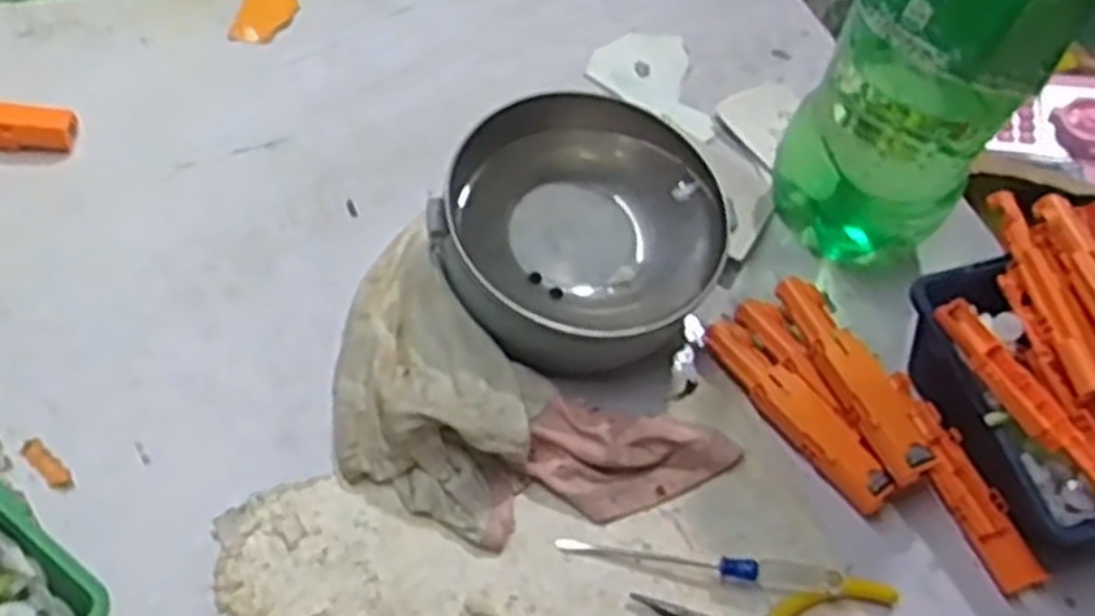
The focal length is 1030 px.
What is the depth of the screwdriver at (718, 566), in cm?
47.3
